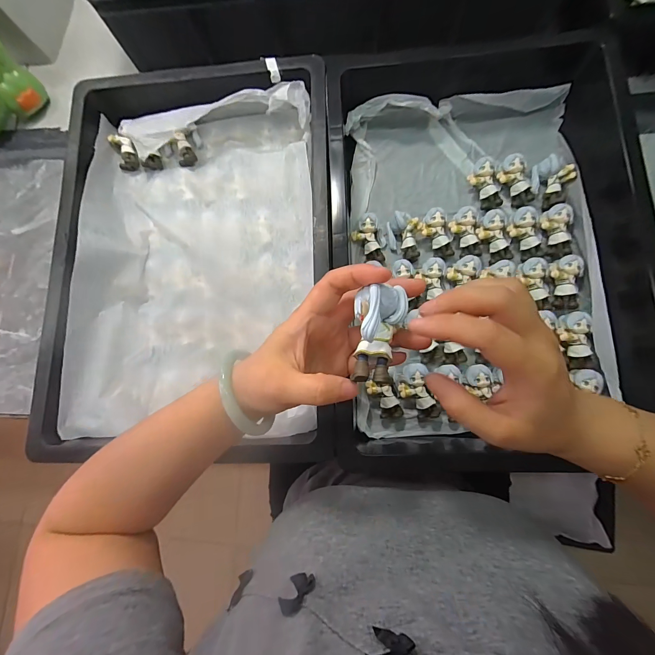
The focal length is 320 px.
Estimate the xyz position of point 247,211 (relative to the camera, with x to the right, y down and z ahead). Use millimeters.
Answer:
(-102, -148, 407)

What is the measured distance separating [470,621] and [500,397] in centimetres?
13.3

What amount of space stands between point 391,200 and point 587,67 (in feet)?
0.798

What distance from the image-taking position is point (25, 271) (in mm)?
464

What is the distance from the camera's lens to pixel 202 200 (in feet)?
1.372

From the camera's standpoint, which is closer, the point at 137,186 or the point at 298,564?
the point at 298,564

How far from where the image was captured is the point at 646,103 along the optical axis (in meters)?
0.416

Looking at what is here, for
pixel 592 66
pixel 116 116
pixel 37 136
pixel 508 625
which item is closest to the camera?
pixel 508 625

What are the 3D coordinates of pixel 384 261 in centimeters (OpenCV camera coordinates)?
(7.1, -8.3, 39.8)

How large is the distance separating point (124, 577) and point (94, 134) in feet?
1.549

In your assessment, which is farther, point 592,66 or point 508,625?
point 592,66

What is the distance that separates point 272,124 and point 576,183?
0.379 m

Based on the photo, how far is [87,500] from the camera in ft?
0.797

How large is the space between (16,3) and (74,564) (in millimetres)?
730

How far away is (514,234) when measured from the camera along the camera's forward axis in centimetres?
38.0

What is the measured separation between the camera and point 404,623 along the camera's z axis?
0.182 meters

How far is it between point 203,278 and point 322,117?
0.233 m

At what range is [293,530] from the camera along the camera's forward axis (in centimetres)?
23.7

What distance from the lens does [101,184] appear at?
1.314ft

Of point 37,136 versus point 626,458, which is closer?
point 626,458

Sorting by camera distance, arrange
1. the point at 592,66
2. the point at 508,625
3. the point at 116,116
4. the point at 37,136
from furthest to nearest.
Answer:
1. the point at 37,136
2. the point at 116,116
3. the point at 592,66
4. the point at 508,625

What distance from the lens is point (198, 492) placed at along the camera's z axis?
0.602m

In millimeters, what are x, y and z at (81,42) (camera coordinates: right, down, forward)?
(-395, -458, 514)
